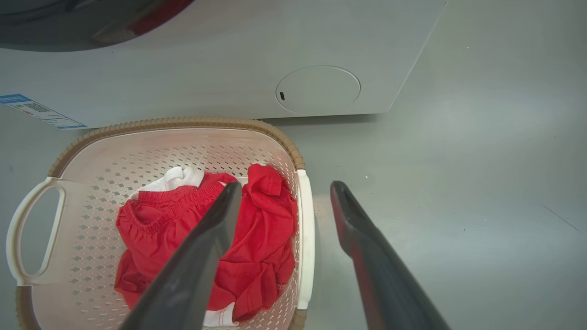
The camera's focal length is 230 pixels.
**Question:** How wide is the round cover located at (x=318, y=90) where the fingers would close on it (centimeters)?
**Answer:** 11.0 cm

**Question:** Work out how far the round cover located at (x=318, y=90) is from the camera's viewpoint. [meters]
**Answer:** 0.291 m

